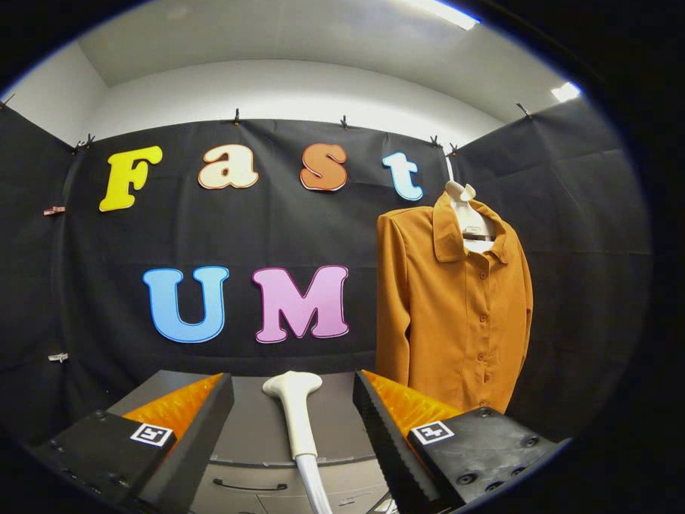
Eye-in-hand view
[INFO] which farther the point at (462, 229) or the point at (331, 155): the point at (331, 155)
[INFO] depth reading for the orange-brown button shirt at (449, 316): 45 cm
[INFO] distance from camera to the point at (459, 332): 46 cm
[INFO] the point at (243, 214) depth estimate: 89 cm
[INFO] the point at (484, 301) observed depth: 48 cm
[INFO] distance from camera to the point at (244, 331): 84 cm
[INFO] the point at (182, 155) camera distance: 81 cm
